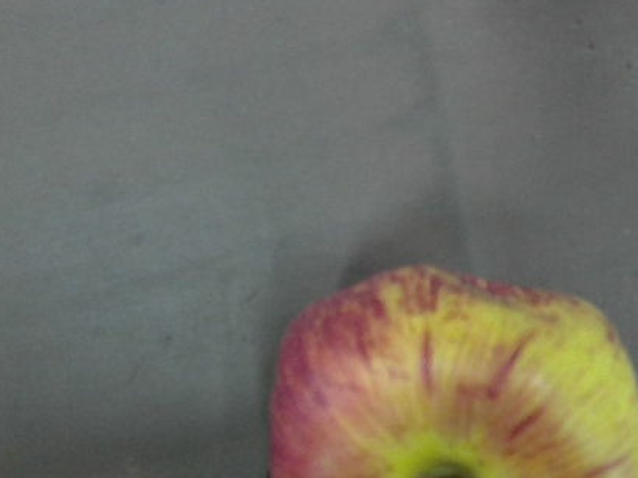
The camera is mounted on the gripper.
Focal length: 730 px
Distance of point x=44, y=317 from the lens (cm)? ~17.3 centimetres
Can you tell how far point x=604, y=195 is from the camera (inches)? ~6.5 inches
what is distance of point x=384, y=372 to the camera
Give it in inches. ~4.4 inches
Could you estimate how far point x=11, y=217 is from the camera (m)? ~0.170 metres
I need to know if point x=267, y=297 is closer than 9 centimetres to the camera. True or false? False
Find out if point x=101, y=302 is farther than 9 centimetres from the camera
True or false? True
